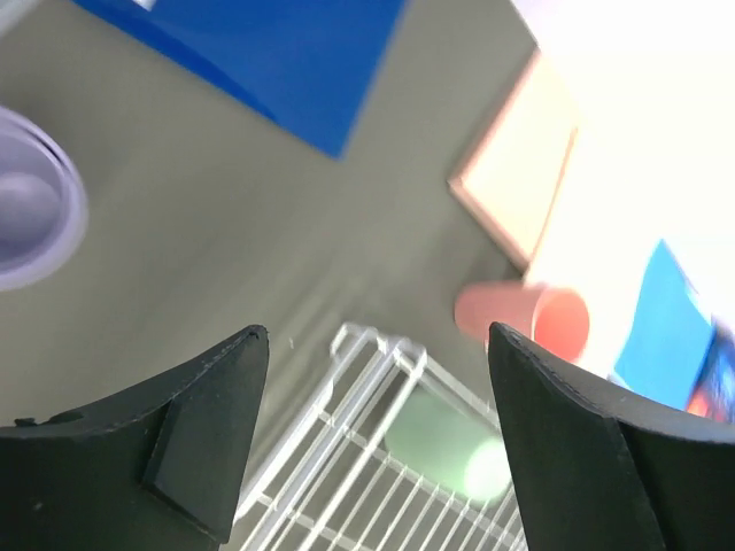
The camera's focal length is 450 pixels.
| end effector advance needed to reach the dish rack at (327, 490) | 45 millimetres |
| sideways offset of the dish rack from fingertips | left by 48 millimetres |
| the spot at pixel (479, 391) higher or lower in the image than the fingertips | lower |
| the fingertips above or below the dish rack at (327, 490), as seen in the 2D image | above |
